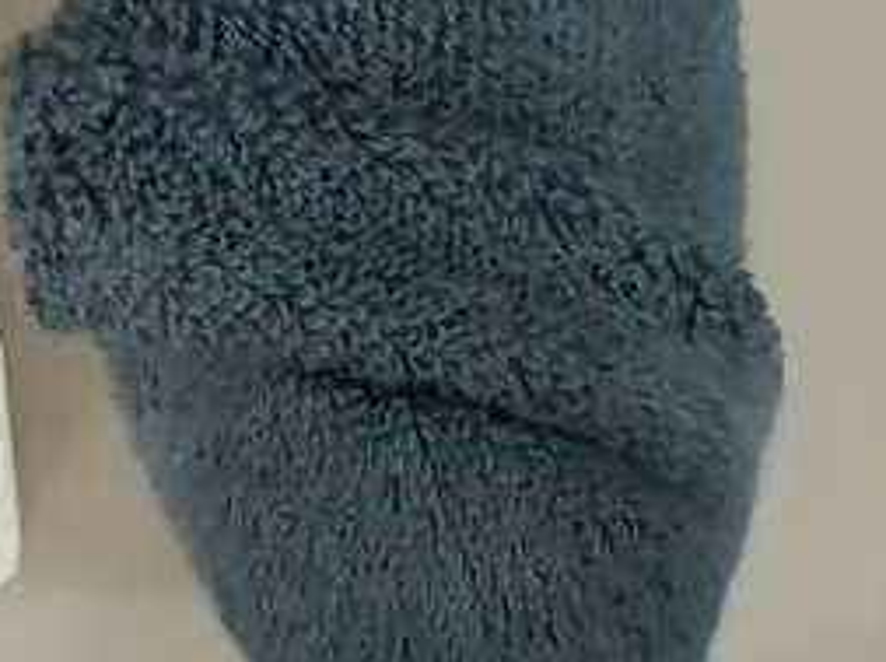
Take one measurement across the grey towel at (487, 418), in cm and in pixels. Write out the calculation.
True span ≈ 5.3 cm
Edge pixels: (143, 461), (779, 382)
Span in pixels = sqrt((779 - 143)^2 + (461 - 382)^2) = 641 px
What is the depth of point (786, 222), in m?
0.332
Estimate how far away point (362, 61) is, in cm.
9.4
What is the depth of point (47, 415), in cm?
36.6
